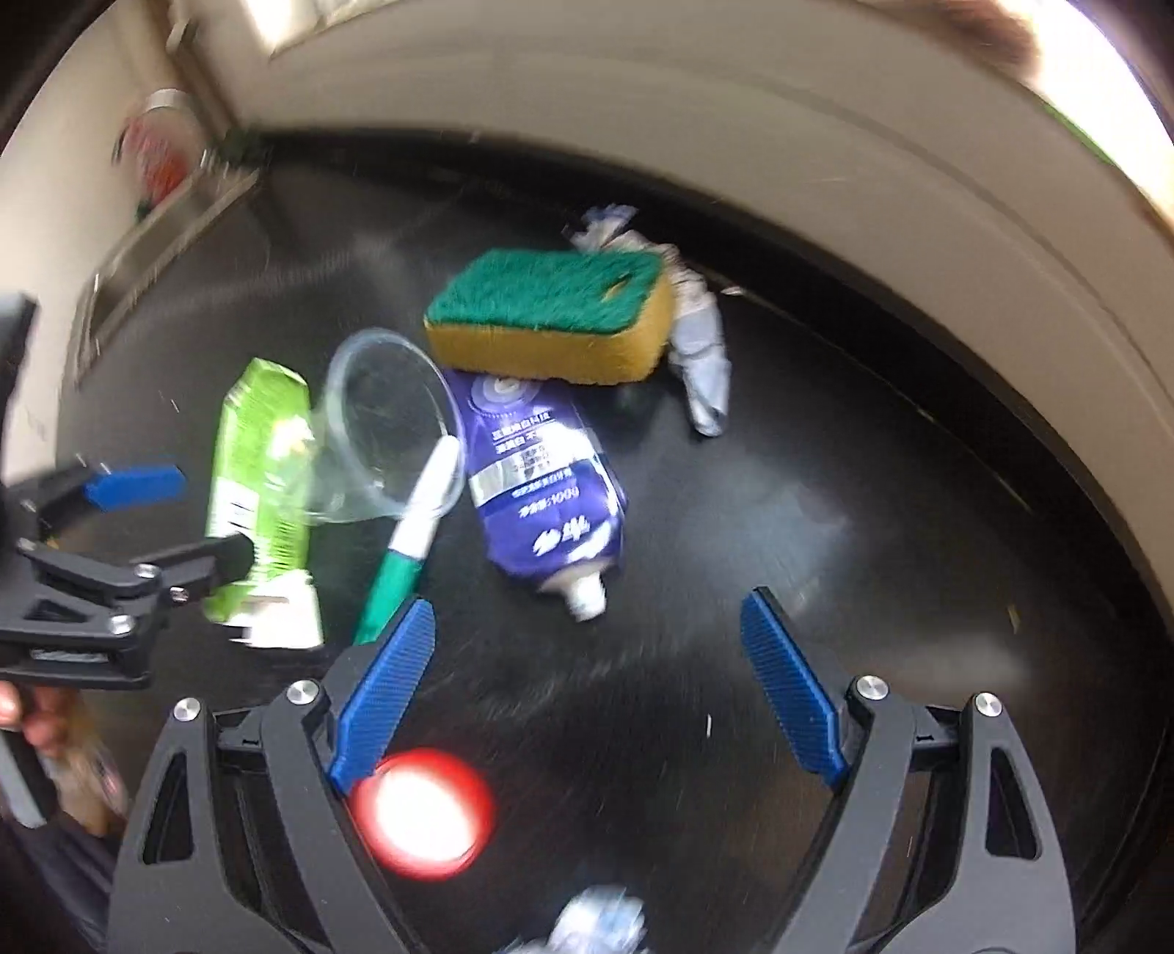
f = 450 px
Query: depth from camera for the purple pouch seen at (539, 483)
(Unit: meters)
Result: Close to 0.158 m.
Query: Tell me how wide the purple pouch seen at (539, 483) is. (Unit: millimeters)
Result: 52 mm
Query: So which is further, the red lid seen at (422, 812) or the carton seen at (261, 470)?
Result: The carton is the more distant one.
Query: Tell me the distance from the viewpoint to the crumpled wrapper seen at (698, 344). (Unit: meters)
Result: That's 0.181 m.
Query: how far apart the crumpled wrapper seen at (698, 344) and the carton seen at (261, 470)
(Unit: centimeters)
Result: That's roughly 19.3 cm.
